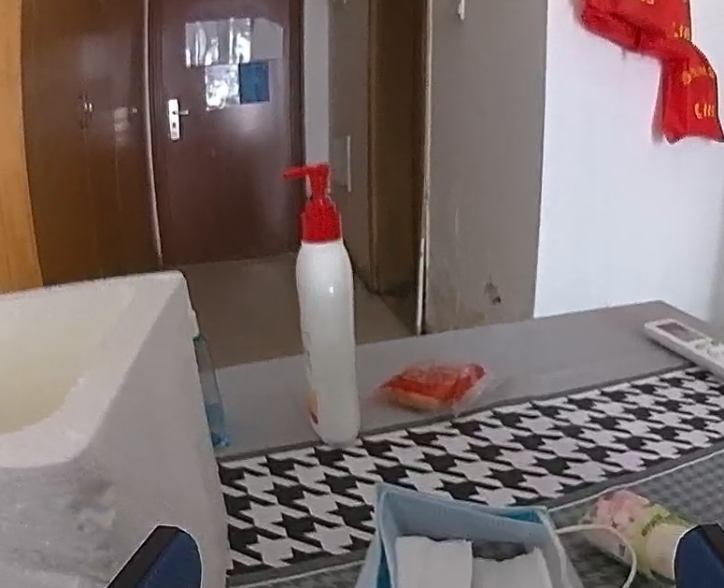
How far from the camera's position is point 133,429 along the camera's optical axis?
0.175 m

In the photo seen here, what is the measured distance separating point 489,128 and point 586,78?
1.200ft

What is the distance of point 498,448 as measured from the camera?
40.0 cm

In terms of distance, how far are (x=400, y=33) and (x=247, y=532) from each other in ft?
8.939

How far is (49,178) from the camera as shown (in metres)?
1.376

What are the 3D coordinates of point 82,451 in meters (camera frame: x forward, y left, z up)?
(0.134, 0.074, -0.039)

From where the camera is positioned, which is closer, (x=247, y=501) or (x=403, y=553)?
(x=403, y=553)

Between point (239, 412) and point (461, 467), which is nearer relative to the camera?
point (461, 467)

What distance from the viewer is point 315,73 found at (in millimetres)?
3676

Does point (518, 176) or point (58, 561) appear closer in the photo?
point (58, 561)

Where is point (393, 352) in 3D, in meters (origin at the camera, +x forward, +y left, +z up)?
(0.566, -0.031, -0.058)

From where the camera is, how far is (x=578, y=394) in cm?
46.8

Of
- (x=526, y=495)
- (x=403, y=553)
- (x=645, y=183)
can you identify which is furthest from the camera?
(x=645, y=183)

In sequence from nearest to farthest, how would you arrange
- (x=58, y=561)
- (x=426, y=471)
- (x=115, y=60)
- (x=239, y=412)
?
(x=58, y=561) → (x=426, y=471) → (x=239, y=412) → (x=115, y=60)

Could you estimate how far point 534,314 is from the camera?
5.015 ft

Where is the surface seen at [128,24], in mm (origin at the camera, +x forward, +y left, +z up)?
(2652, 1268, 1446)

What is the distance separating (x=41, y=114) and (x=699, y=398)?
5.044 ft

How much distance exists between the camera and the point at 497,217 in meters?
1.677

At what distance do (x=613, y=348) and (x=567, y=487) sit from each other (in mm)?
252

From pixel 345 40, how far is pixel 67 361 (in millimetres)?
3303

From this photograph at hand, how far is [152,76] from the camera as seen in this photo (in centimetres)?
340.7

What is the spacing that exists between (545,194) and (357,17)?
2.021 m

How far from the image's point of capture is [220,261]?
388.8 cm
